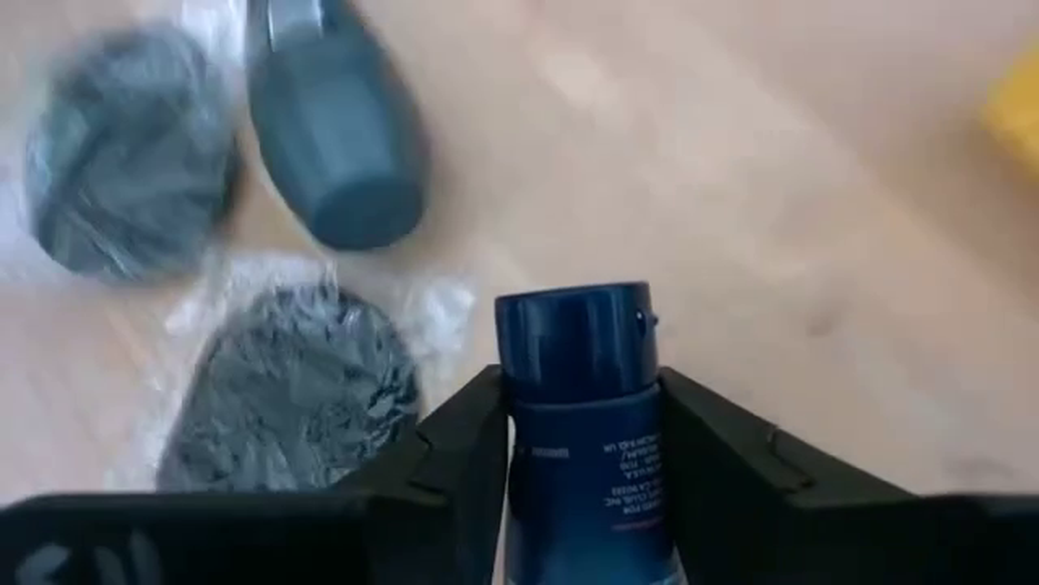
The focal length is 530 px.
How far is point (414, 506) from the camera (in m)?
0.046
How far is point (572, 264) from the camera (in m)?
0.159
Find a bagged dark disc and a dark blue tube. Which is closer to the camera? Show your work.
Bagged dark disc: at (301, 403), depth ≈ 15.5 cm
Dark blue tube: at (586, 537), depth ≈ 8.3 cm
Depths: 8.3 < 15.5
Answer: dark blue tube
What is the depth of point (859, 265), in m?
0.146
